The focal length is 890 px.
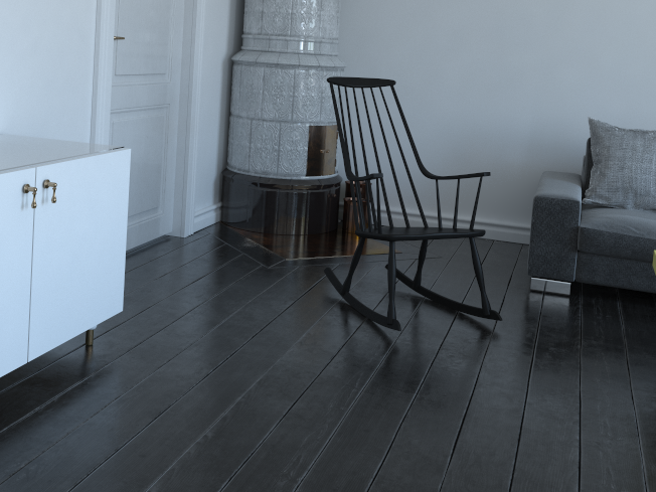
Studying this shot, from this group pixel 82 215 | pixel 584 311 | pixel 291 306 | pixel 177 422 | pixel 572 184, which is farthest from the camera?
pixel 572 184

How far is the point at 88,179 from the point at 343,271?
195 cm

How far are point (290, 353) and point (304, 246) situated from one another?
176 centimetres

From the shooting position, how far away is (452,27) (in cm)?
551

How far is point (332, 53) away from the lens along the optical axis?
5338mm

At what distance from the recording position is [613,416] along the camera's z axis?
3.10 m

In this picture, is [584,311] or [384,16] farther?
[384,16]

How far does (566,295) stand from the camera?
178 inches

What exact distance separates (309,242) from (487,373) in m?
2.01

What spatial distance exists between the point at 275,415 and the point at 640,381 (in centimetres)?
142

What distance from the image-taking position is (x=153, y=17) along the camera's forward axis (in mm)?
4495

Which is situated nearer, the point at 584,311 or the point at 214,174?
the point at 584,311

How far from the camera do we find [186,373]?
10.3 ft

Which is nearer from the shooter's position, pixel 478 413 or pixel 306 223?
pixel 478 413

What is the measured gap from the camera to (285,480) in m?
2.48

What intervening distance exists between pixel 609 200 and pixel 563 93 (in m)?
0.93

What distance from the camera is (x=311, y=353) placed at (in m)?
3.44

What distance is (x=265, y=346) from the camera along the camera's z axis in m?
3.47

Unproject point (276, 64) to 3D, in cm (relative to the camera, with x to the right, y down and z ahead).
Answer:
(-30, -106, 516)

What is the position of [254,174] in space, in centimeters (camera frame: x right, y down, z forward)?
(-45, -43, 534)

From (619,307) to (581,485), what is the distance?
2018 mm

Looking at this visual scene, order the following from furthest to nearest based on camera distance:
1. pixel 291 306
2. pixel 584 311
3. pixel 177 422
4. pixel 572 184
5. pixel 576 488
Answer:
pixel 572 184, pixel 584 311, pixel 291 306, pixel 177 422, pixel 576 488

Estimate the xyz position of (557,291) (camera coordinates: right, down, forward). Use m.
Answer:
(1.12, 0.21, 4.53)
